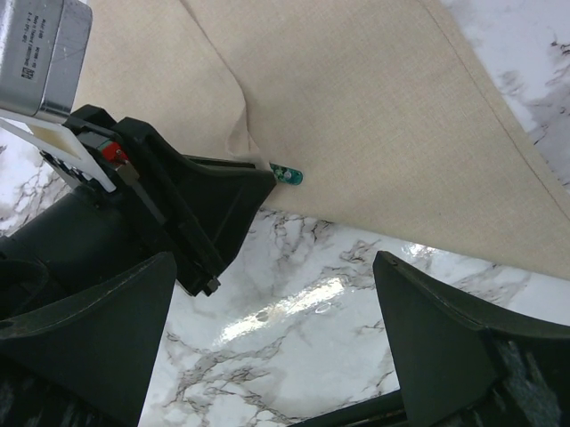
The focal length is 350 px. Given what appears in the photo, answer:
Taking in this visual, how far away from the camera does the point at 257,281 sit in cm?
31.6

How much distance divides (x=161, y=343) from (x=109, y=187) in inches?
10.04

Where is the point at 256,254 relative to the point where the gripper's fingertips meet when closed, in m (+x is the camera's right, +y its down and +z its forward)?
(-0.022, 0.016, 0.164)

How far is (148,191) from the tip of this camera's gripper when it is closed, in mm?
66

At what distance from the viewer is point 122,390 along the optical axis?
0.103 m

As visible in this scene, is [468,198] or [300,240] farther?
[300,240]

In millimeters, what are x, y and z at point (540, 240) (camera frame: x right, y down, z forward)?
(190, 19, 260)

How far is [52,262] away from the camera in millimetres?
145

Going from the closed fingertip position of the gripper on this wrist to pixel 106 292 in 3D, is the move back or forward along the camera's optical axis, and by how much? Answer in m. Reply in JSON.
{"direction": "back", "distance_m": 0.048}

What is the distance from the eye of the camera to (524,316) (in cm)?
8.2

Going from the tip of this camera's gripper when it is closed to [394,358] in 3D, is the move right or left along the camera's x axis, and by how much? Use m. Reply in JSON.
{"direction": "right", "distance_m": 0.045}

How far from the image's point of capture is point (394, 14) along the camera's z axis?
26.1cm

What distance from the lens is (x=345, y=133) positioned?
281 millimetres

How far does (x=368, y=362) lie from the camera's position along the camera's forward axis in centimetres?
30.3

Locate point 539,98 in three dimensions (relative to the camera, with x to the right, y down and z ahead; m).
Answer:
(0.180, -0.084, 0.247)

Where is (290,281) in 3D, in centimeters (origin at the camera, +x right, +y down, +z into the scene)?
(0.3, 5.8, 30.9)

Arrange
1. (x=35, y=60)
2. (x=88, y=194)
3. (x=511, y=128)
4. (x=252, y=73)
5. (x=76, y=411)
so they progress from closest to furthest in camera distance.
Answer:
1. (x=76, y=411)
2. (x=35, y=60)
3. (x=88, y=194)
4. (x=511, y=128)
5. (x=252, y=73)

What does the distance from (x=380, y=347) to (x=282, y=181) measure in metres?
0.165

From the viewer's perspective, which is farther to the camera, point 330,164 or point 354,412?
point 354,412

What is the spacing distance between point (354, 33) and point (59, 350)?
277 mm

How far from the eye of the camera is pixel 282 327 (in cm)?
31.7

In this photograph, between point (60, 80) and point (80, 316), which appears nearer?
point (80, 316)

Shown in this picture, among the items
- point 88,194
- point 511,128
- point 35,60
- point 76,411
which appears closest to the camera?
point 76,411

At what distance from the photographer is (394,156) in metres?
0.275

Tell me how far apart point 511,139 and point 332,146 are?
132 mm

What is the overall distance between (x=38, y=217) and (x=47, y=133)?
4.4 centimetres

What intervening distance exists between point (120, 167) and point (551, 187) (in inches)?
11.20
